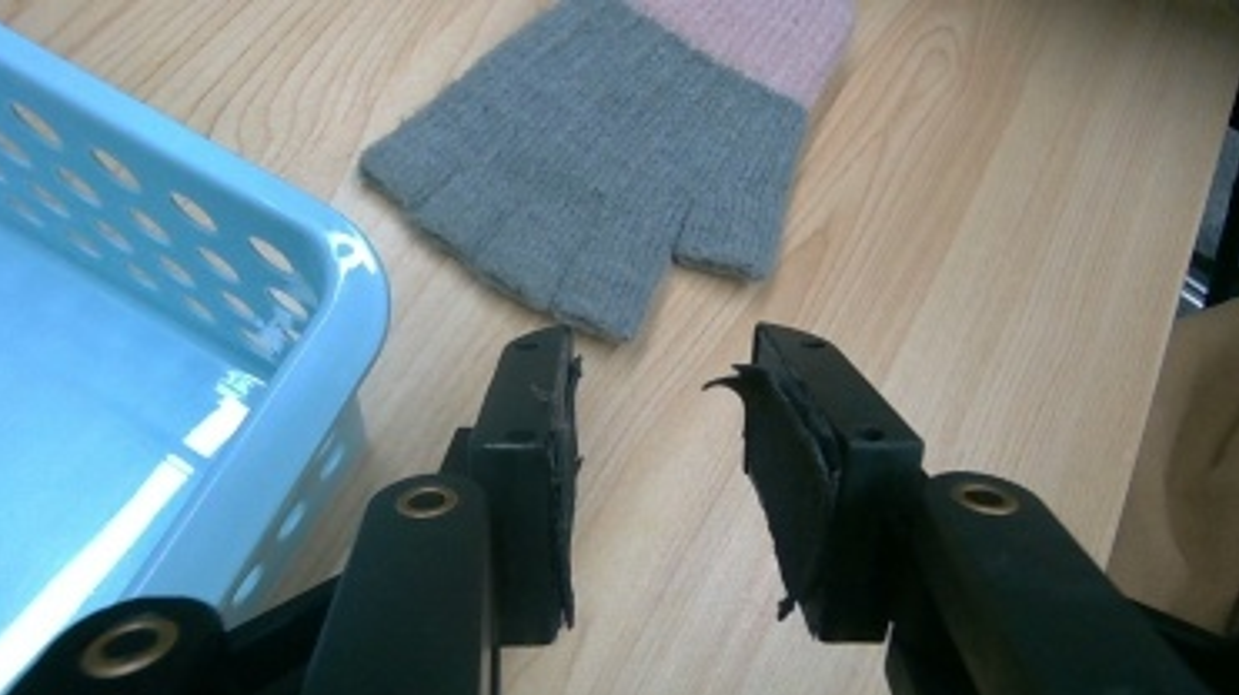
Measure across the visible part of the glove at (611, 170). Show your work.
Real size ≈ 13.1 cm
Edge pixels: (365, 170), (793, 170)
Size in the image = 793 - 365 = 428 px
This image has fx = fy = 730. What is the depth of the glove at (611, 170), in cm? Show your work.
Distance = focal length × real size / size in the image = 730 × 13.1 / 428 = 22.3 cm
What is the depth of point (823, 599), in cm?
8.4
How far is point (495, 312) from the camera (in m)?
0.200
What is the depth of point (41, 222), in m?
0.162
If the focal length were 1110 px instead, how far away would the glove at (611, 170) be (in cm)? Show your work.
Distance = focal length × real size / size in the image = 1110 × 13.1 / 428 = 34.0 cm
